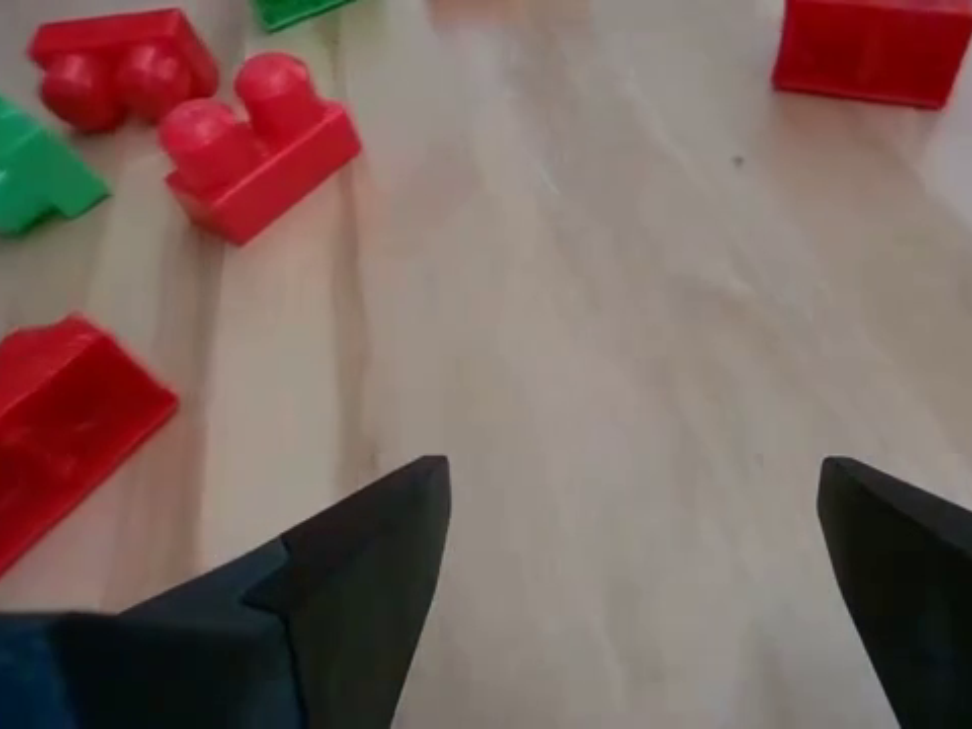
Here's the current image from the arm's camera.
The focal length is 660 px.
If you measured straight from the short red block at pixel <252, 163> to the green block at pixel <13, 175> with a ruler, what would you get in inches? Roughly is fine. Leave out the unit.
4
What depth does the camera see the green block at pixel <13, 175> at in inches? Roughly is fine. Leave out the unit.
9
